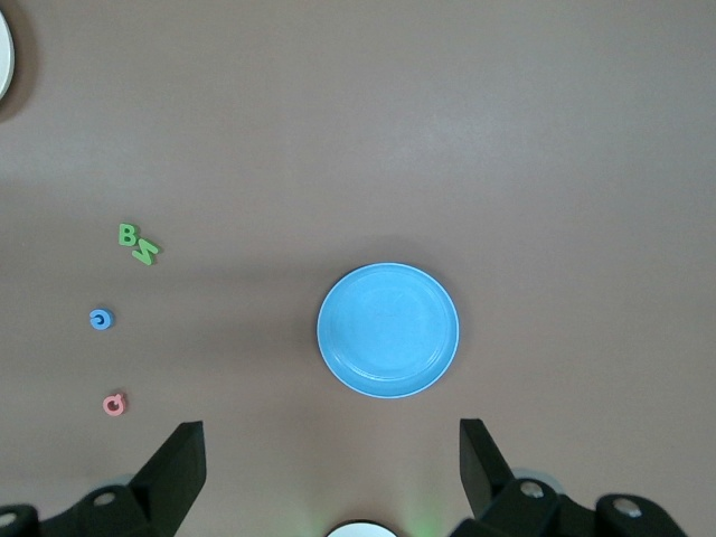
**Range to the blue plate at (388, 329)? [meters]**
Approx. 0.63 meters

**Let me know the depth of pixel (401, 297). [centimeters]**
Approx. 62 centimeters

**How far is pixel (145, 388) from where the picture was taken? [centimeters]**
Approx. 67 centimeters

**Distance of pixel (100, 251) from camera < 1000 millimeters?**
Yep

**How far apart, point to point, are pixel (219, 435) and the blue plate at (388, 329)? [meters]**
Approx. 0.32 meters

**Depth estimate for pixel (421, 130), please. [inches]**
Approx. 23 inches

